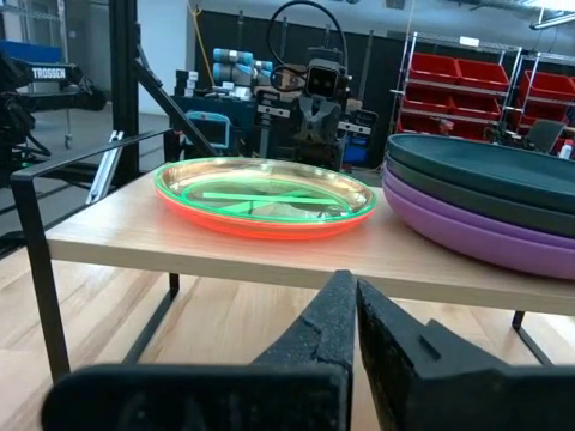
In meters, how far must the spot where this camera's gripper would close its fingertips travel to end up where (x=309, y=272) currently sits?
0.093

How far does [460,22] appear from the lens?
3.807 metres

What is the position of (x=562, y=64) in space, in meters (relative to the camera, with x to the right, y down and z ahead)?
(2.722, -1.501, 3.676)

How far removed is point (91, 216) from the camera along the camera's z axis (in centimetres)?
23.6

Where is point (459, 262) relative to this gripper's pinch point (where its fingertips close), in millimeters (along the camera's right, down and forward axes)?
(85, 9, 115)

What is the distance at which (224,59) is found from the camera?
8.482 ft

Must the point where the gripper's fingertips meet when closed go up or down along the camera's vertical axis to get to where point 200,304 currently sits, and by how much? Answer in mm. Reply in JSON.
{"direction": "down", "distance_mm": 75}

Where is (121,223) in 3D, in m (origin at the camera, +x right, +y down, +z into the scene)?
(-0.095, 0.004, 0.229)

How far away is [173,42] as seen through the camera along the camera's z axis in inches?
164.08

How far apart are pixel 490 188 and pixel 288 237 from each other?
112mm

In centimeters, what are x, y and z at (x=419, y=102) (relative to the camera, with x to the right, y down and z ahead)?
(128.1, -109.3, 368.9)

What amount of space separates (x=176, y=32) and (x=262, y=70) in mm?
2036

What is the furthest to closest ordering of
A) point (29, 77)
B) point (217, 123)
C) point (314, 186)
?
point (217, 123) > point (29, 77) > point (314, 186)

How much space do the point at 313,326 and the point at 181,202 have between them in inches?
6.86

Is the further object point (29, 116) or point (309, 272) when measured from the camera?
point (29, 116)

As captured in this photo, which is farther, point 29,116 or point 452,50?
point 452,50

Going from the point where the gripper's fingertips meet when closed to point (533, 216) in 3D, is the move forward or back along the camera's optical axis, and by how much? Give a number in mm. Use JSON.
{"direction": "forward", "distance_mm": 79}

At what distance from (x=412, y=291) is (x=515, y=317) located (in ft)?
1.065

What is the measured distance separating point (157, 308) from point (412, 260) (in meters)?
0.277

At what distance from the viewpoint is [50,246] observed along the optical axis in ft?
0.663

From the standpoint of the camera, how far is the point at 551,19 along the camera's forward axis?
12.063ft

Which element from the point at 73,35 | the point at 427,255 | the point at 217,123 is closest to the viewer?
the point at 427,255

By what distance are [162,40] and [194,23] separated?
409 millimetres

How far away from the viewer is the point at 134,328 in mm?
366

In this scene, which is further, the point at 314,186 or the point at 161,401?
the point at 314,186

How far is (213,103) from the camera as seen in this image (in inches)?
100.39

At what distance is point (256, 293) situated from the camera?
1.463 ft
